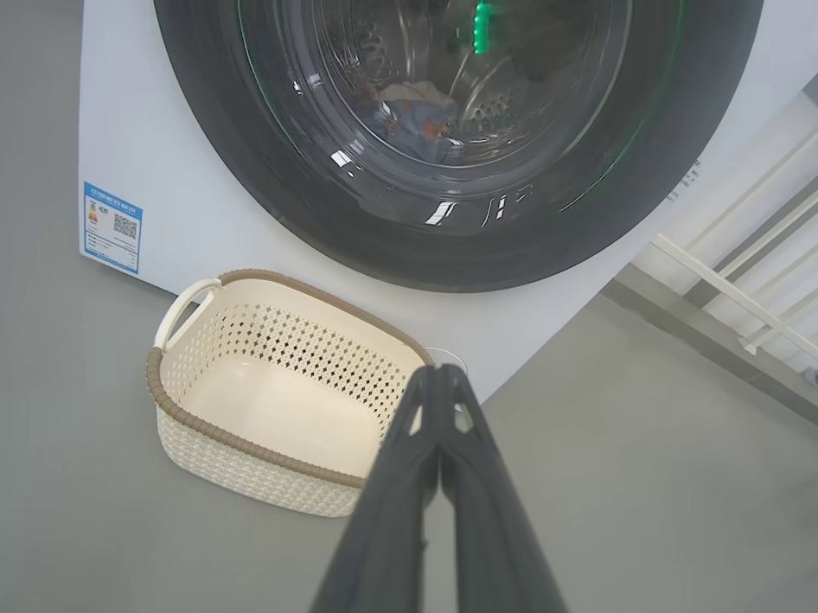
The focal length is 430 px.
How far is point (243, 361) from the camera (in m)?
0.539
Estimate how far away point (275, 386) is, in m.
0.550
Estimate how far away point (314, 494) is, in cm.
40.4
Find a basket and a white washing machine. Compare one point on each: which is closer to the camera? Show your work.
Basket: pixel (279, 373), depth ≈ 55.9 cm
White washing machine: pixel (433, 154), depth ≈ 43.7 cm
Comparison: 43.7 < 55.9
Answer: white washing machine
